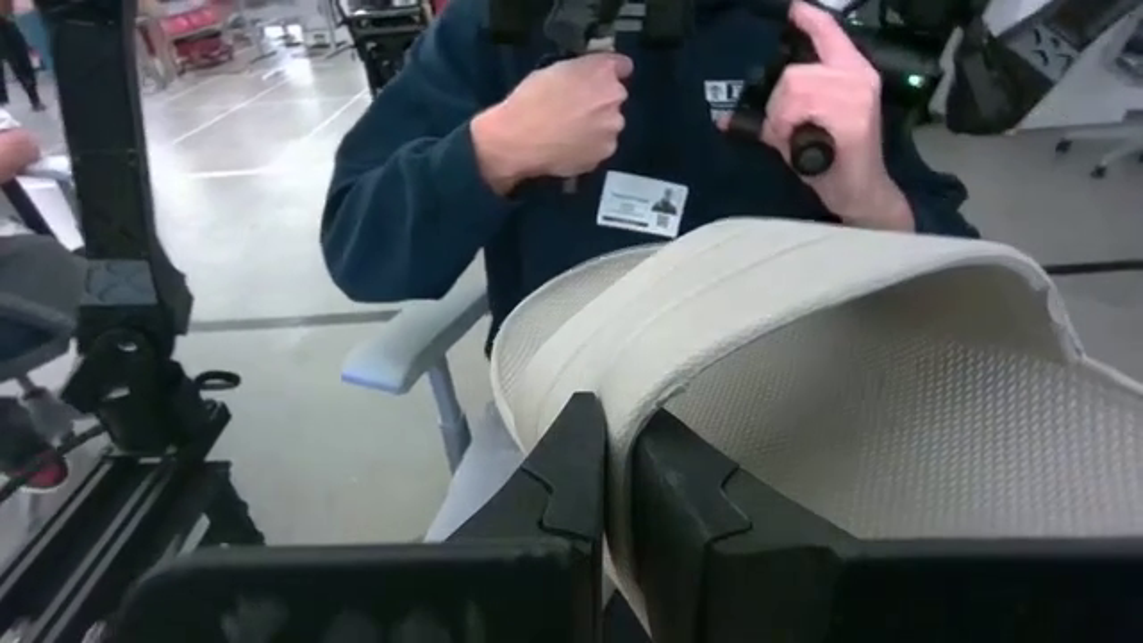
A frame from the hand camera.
So how far away from us is the grey slide near (838, 374) in this picture?
Maybe 140 mm.
Would the badge near (642, 202) make it through a 29 mm-wide passage? Reply YES or NO.
NO
Report the depth value at the badge near (642, 202).
It's 648 mm away.
Longest visible extent of the badge near (642, 202)?
Roughly 92 mm at its longest.
